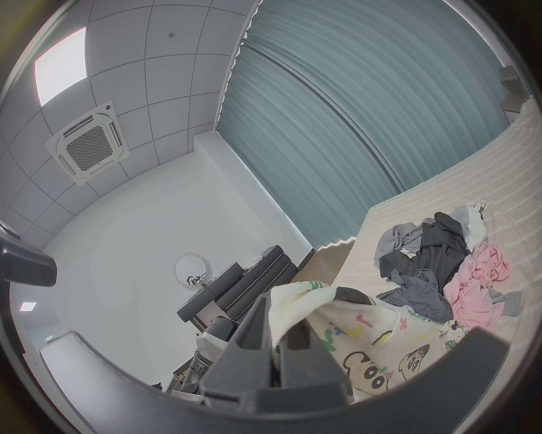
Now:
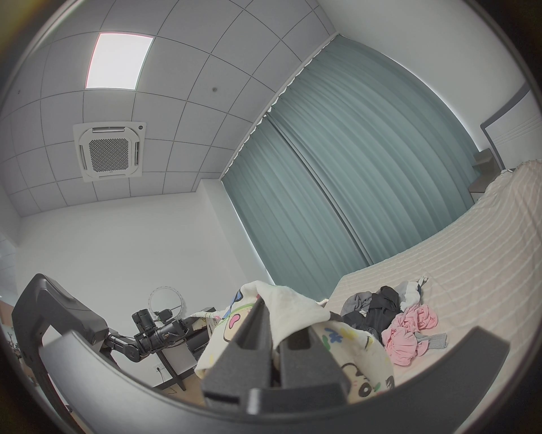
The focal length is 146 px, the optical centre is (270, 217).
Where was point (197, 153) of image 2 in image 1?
[178, 108]
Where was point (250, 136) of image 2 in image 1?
[232, 71]
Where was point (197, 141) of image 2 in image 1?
[174, 95]
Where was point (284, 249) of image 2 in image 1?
[299, 186]
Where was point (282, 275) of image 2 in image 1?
[302, 214]
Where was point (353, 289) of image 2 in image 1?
[386, 222]
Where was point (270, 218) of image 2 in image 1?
[277, 155]
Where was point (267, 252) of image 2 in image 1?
[282, 194]
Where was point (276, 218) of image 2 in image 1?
[283, 153]
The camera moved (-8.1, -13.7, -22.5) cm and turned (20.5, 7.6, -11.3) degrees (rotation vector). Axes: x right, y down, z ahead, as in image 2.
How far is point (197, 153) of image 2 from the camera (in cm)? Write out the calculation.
Same point in image 1: (178, 108)
Lens distortion: too large to triangulate
Depth ≈ 211.2 cm
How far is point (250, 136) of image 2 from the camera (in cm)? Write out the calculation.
Same point in image 1: (232, 71)
Lens distortion: too large to triangulate
Depth ≈ 230.9 cm
